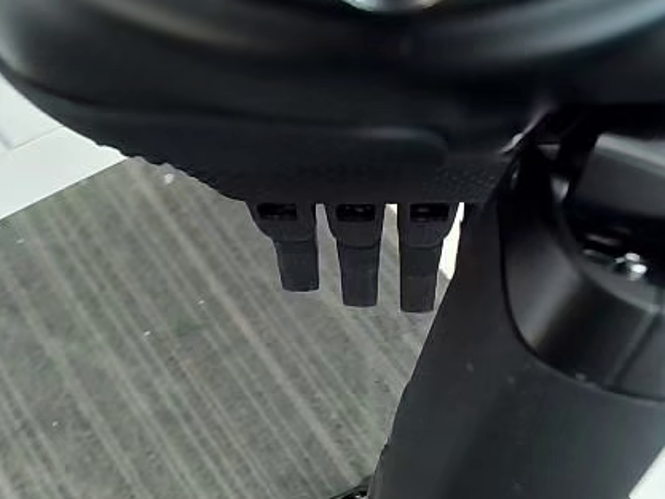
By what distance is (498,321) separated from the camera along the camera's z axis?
0.198 ft

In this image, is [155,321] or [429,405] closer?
[429,405]

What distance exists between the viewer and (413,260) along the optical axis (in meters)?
0.129

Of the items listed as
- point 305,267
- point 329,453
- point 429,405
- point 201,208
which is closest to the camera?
point 429,405

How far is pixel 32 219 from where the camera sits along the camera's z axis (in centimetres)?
65.9

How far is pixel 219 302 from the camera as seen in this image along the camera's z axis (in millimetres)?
627

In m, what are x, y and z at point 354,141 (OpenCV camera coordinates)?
(0.003, -0.013, 0.060)

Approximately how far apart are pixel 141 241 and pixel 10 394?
0.222 m

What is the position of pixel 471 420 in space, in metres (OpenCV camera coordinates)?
(0.020, 0.025, 0.067)

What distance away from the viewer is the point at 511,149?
0.061m

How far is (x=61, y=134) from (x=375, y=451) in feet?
1.715

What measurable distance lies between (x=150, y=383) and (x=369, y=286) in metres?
0.509

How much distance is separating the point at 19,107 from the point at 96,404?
1.078 ft

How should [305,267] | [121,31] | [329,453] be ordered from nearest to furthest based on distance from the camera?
[121,31]
[305,267]
[329,453]

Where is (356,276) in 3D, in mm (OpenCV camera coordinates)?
(8, 8, 149)

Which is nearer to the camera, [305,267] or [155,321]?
[305,267]

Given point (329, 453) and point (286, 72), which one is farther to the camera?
point (329, 453)

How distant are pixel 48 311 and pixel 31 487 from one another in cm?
19.5

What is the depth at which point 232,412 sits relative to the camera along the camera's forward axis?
1.895 ft

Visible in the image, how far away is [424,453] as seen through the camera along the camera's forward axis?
3.00 inches

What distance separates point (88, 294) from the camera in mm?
626

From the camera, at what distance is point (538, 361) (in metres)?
0.056

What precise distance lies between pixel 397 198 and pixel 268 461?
547mm
